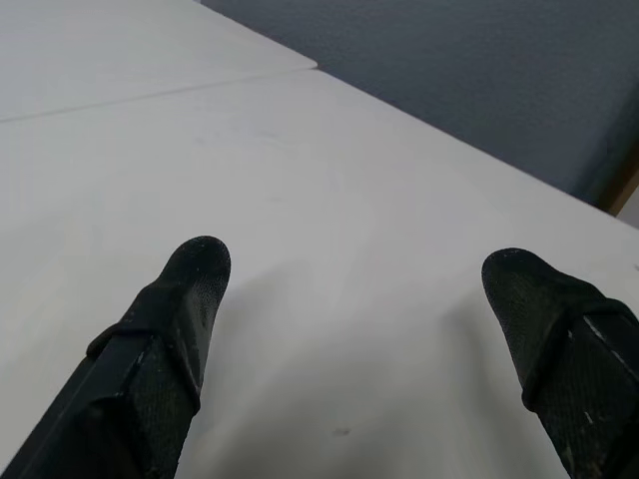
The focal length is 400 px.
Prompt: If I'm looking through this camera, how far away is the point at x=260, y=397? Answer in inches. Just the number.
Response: 4.3

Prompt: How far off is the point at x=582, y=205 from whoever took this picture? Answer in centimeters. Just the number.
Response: 21.4

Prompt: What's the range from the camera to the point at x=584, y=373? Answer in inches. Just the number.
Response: 2.6

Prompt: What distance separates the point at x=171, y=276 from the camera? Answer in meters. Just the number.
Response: 0.081

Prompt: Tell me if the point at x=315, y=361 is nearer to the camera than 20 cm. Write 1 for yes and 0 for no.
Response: 1

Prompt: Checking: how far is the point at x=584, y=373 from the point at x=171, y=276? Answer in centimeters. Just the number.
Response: 7.7

